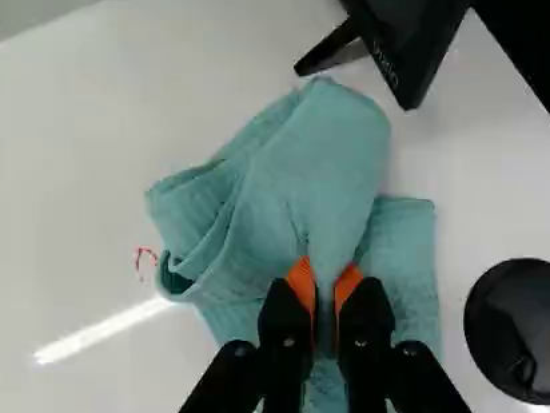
Q: Give the depth of the surface at (232, 22) relative to the camera. Report lengths in cm.
A: approximately 27.7 cm
Q: How much farther than the surface at (458, 70) is the surface at (155, 55) from the camera? Report lengths in cm.
A: approximately 4.8 cm
Q: Depth estimate for the surface at (148, 24), please. Report lengths in cm.
A: approximately 28.9 cm
Q: Where along the depth axis is the surface at (462, 215), counting from the camera? Report lengths in cm.
A: approximately 20.5 cm
Q: distance camera the surface at (115, 12)
Report lengths in cm.
A: approximately 29.8 cm
Q: Please estimate how far the surface at (232, 22) lies from the surface at (148, 24). Report lengths in cm.
A: approximately 7.1 cm
